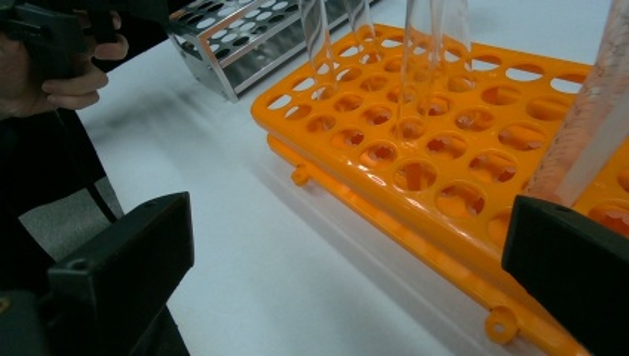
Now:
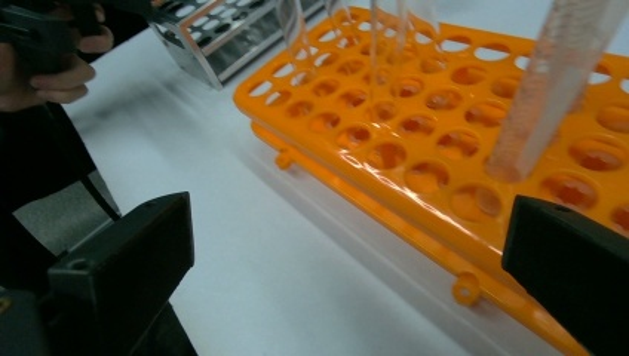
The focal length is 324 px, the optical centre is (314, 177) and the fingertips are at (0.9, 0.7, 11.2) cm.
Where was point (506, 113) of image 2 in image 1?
[546, 136]
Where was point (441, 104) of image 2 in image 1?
[470, 124]
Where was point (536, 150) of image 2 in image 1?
[583, 177]
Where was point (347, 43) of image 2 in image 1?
[369, 59]
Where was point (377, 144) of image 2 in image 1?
[402, 164]
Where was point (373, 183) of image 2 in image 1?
[395, 202]
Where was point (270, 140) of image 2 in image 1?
[287, 154]
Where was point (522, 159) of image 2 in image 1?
[566, 186]
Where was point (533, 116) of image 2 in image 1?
[581, 140]
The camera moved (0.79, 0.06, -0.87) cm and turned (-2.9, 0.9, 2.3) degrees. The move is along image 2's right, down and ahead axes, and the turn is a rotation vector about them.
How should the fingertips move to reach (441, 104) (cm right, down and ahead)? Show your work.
In image 1: (470, 124)
Lens distortion: small
Without the rotation = (470, 124) rotated by (2.9, -0.9, -2.3) degrees = (463, 101)
Disparity in x = 463 - 441 = 22 px
Pixels from centre = 463 - 314 = 149 px
Depth = (focal length * move right - pixels from centre * move ahead) / disparity = (324 * 0.79 - 149 * (-0.87)) / 22 = (255.96 - (-129.63)) / 22 = 385.59 / 22 = 17.5 cm
Right of the camera = (x - centre x) * depth / focal length = (441 - 314) * 17.5 / 324 = 6.9 cm
Down from the camera = (y - centre y) * depth / focal length = (104 - 177) * 17.5 / 324 = -3.9 cm
From the fingertips = (right, down, depth) - fingertips = (6.9, -3.9, 17.5) - (0.9, 0.7, 11.2) = (6.0, -4.6, 6.3) cm
If I closed now, would that point be between the fingertips? no
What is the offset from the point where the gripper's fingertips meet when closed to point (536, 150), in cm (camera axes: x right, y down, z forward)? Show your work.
In image 1: (583, 177)
Lens distortion: small
Without the rotation = (583, 177) rotated by (2.9, -0.9, -2.3) degrees = (575, 150)
Disparity in x = 575 - 536 = 39 px
Pixels from centre = 575 - 314 = 261 px
Depth = (focal length * move right - pixels from centre * move ahead) / disparity = (324 * 0.79 - 261 * (-0.87)) / 39 = (255.96 - (-227.07)) / 39 = 483.03 / 39 = 12.4 cm
Right of the camera = (x - centre x) * depth / focal length = (536 - 314) * 12.4 / 324 = 8.5 cm
Down from the camera = (y - centre y) * depth / focal length = (150 - 177) * 12.4 / 324 = -1.0 cm
From the fingertips = (right, down, depth) - fingertips = (8.5, -1.0, 12.4) - (0.9, 0.7, 11.2) = (7.6, -1.7, 1.2) cm
If I closed now, would that point be between the fingertips? no
